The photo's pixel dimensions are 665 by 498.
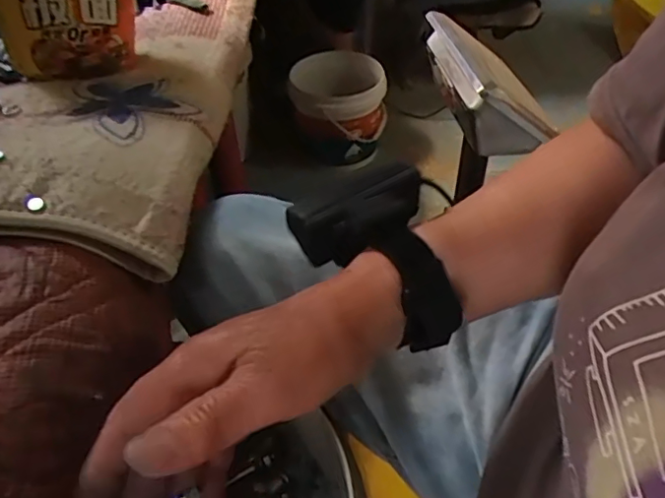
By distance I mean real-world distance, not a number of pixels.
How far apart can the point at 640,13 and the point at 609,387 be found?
1.652 meters

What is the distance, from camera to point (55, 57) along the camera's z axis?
1.667ft

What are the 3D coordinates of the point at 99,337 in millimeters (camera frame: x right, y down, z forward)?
(-139, 53, 335)

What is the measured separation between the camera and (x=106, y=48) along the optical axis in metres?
0.523

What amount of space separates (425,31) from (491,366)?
1335 mm

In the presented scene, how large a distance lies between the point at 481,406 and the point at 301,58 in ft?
3.343

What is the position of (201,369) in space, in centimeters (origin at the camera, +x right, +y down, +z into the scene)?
(-5.4, 5.0, 23.1)

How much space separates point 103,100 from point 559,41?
159.8 cm

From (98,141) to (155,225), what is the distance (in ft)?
0.287

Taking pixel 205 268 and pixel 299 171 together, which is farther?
pixel 299 171

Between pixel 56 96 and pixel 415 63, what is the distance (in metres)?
1.197

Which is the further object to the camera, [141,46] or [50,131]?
[141,46]

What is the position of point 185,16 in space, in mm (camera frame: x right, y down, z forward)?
(-172, -273, 658)

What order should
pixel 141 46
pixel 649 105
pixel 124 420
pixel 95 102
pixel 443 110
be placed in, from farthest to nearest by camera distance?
pixel 443 110, pixel 141 46, pixel 95 102, pixel 649 105, pixel 124 420

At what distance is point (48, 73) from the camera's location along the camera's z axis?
1.681 feet

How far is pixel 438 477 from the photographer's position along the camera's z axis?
373 millimetres

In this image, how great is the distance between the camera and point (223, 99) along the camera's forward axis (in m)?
0.531

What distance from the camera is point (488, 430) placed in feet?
1.109

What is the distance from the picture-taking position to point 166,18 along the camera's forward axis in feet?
2.132

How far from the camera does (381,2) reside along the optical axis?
1.311 meters

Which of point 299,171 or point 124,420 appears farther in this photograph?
point 299,171

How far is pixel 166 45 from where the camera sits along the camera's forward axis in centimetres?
60.0

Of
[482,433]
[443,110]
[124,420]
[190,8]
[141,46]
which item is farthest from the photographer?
[443,110]
